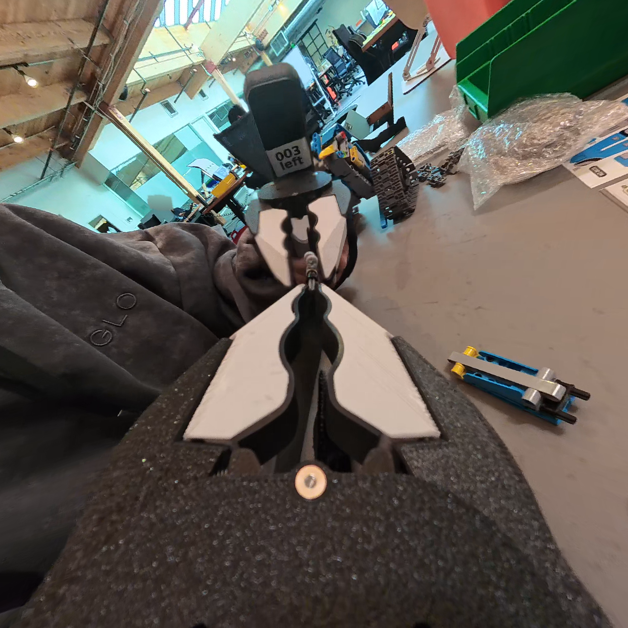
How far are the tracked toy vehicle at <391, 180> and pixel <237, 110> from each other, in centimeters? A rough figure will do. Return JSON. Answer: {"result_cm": 227}
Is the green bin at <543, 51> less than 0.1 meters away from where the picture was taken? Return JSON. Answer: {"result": false}
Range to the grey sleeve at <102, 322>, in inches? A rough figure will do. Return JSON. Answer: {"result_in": 12}
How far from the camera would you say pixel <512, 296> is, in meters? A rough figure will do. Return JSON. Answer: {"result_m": 0.22}
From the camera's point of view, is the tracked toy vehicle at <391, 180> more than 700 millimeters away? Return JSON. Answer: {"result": false}
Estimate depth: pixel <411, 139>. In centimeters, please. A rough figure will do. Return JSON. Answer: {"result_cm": 50}
